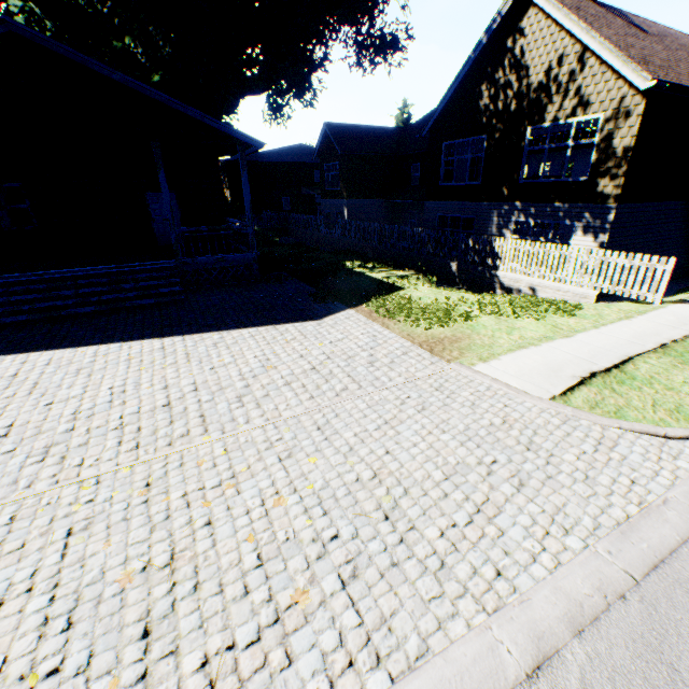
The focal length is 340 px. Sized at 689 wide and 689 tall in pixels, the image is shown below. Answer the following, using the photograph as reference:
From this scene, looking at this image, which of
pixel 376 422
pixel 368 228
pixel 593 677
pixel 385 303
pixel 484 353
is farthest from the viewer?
pixel 368 228

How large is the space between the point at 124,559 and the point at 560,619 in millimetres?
3640

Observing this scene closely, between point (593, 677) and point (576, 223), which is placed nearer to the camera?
point (593, 677)

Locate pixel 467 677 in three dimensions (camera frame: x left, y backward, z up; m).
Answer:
(-0.83, -2.31, -2.24)

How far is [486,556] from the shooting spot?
121 inches

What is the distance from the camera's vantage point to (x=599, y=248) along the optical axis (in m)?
12.7

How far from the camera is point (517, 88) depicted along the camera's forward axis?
1421cm

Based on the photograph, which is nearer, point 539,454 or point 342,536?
point 342,536

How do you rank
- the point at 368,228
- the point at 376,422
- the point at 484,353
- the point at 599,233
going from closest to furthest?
the point at 376,422, the point at 484,353, the point at 599,233, the point at 368,228

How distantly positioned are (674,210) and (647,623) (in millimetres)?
17625

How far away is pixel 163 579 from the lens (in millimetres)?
2896

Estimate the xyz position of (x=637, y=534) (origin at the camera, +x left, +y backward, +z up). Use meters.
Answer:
(-2.76, -3.24, -1.79)

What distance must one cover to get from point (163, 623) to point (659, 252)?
65.4 ft

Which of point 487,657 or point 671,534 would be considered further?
point 671,534

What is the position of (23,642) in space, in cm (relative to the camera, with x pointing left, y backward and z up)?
(233, -250, -216)

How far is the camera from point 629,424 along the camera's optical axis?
4641mm

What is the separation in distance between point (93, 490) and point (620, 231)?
16.8 m

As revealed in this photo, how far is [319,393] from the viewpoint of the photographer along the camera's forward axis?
5.69 meters

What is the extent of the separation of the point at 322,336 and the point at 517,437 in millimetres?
4637

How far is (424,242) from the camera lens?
57.3ft

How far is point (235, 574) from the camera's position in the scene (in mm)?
2914

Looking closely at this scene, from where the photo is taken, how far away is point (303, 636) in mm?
2521

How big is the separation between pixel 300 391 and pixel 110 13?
21.9 meters
